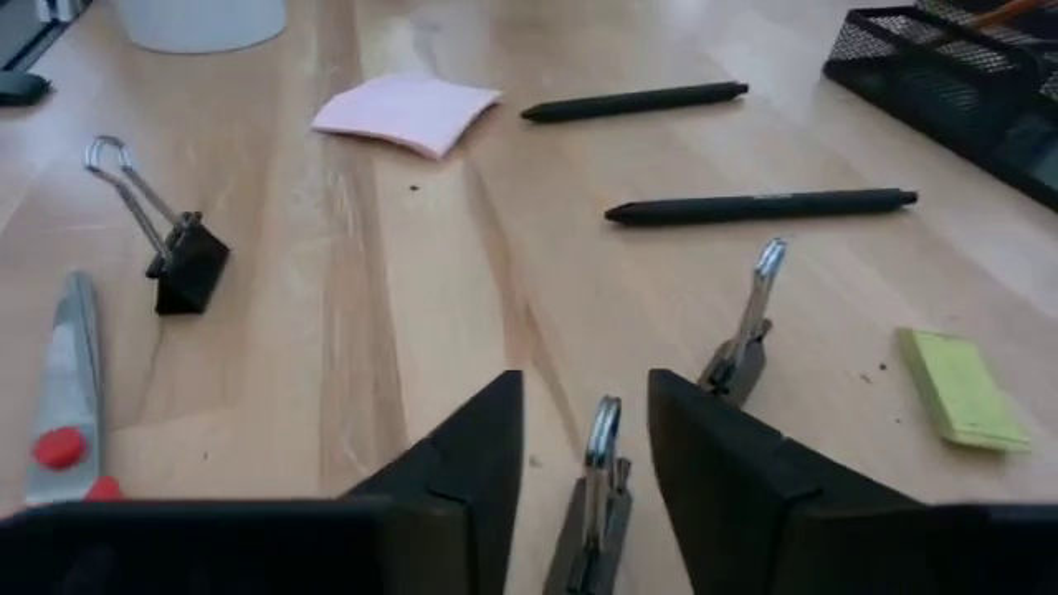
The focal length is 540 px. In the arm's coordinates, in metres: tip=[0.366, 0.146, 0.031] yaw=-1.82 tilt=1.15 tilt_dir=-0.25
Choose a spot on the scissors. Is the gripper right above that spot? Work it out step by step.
Scissors: pixel (68, 478)
Spot straight below the gripper: (571, 488)
Gap right in the image: about -0.125 m
Gap up in the image: about -0.002 m
Image right, in the arm's axes = (cos(yaw), sin(yaw)) = (cos(-1.82), sin(-1.82)) = (-0.247, -0.969)
Image up, in the arm's axes = (-sin(yaw), cos(yaw)) = (0.969, -0.247)
Move = gap right * image right + gap up * image up = -0.125 * (-0.247, -0.969) + (-0.002) * (0.969, -0.247) = (0.029, 0.122) m
Goal = tip + move = (0.366, 0.146) + (0.029, 0.122) = (0.395, 0.268) m
Distance to move = sqrt(0.029^2 + 0.122^2) = 0.125 m
Lined up (within 0.02 m)? 0.125 >= 0.02, so no
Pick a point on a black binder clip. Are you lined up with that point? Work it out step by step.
Black binder clip: pixel (592, 554)
Spot straight below the gripper: (571, 488)
Gap right in the image: about 0.003 m
Gap up in the image: about -0.018 m
Image right, in the arm's axes = (cos(yaw), sin(yaw)) = (cos(-1.82), sin(-1.82)) = (-0.247, -0.969)
Image up, in the arm's axes = (-sin(yaw), cos(yaw)) = (0.969, -0.247)
Move = gap right * image right + gap up * image up = 0.003 * (-0.247, -0.969) + (-0.018) * (0.969, -0.247) = (-0.018, 0.002) m
Goal = tip + move = (0.366, 0.146) + (-0.018, 0.002) = (0.348, 0.148) m
Distance to move = sqrt((-0.018)^2 + 0.002^2) = 0.018 m
Lined up (within 0.02 m)? 0.018 < 0.02, so yes
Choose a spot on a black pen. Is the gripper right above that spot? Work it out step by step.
Black pen: pixel (678, 212)
Spot straight below the gripper: (571, 488)
Gap right in the image: about 0.051 m
Gap up in the image: about 0.120 m
Image right, in the arm's axes = (cos(yaw), sin(yaw)) = (cos(-1.82), sin(-1.82)) = (-0.247, -0.969)
Image up, in the arm's axes = (-sin(yaw), cos(yaw)) = (0.969, -0.247)
Move = gap right * image right + gap up * image up = 0.051 * (-0.247, -0.969) + 0.120 * (0.969, -0.247) = (0.104, -0.079) m
Goal = tip + move = (0.366, 0.146) + (0.104, -0.079) = (0.470, 0.067) m
Distance to move = sqrt(0.104^2 + (-0.079)^2) = 0.131 m
Lined up (within 0.02 m)? 0.131 >= 0.02, so no
